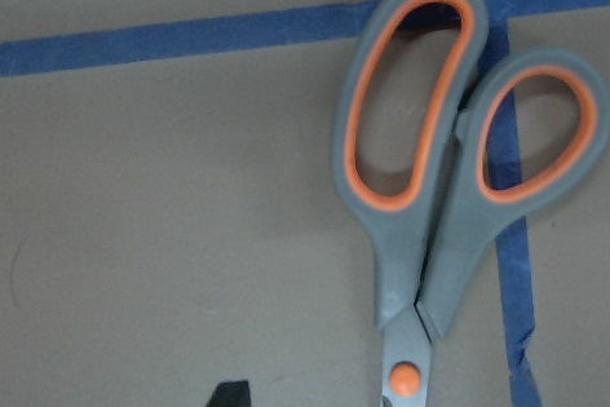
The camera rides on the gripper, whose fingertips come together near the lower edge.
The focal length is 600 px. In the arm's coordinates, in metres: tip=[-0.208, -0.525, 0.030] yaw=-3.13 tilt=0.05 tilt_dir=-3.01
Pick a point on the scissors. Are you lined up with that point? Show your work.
Scissors: at (429, 234)
Where the gripper would land: (418, 351)
Error right in the image ≈ 0.003 m
Error up in the image ≈ 0.037 m
Image right, in the arm's axes = (cos(yaw), sin(yaw)) = (cos(-3.13), sin(-3.13)) = (-1.000, -0.012)
Image up, in the arm's axes = (-sin(yaw), cos(yaw)) = (0.012, -1.000)
Move = error right × image right + error up × image up = 0.003 × (-1.000, -0.012) + 0.037 × (0.012, -1.000) = (-0.003, -0.037) m
New position = tip + move = (-0.208, -0.525) + (-0.003, -0.037) = (-0.211, -0.562) m
Distance to move = √((-0.003)² + (-0.037)²) = 0.037 m
Lined up (within 0.02 m)? 0.037 ≥ 0.02, so no
